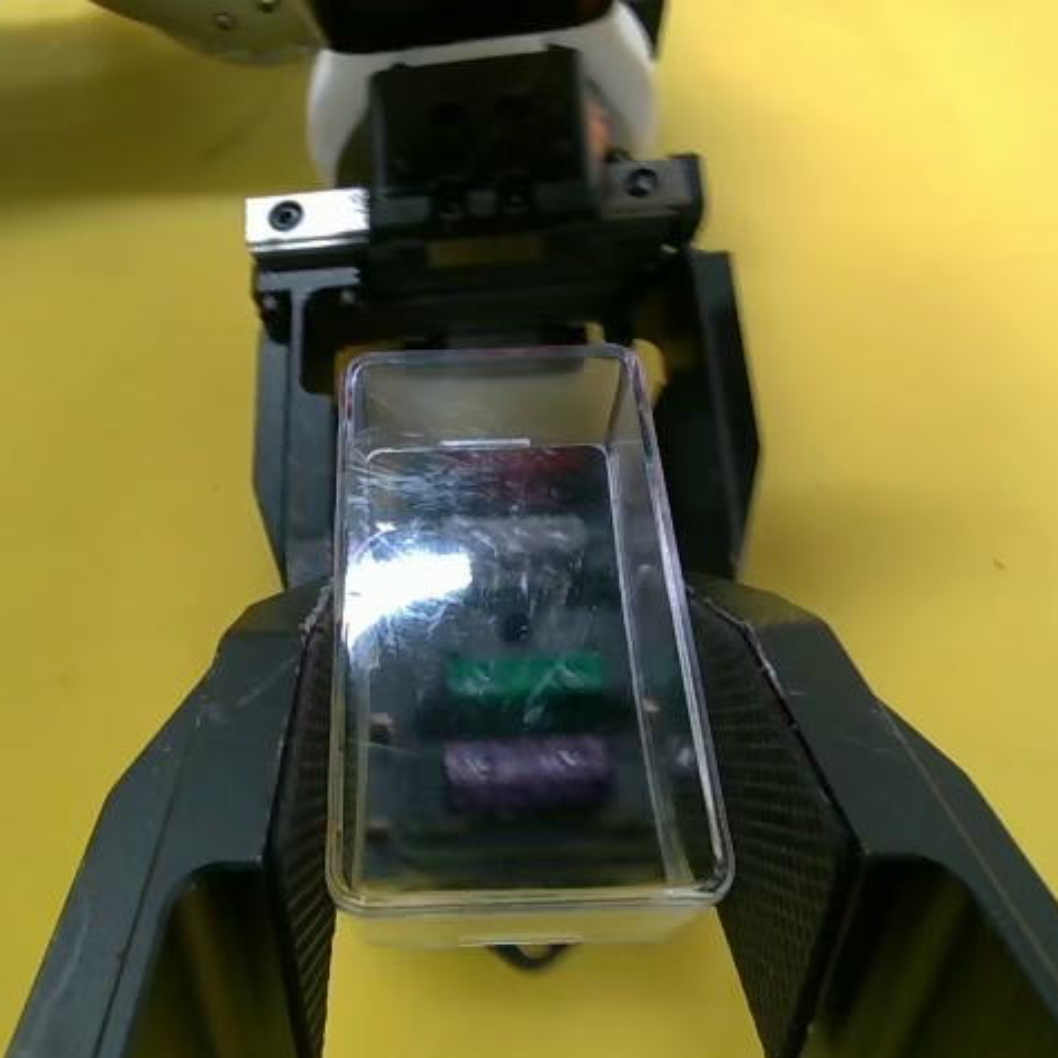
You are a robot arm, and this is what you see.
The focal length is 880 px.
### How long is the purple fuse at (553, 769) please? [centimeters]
1.5 cm

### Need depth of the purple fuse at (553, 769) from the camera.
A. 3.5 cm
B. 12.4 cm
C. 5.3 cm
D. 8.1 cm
D.

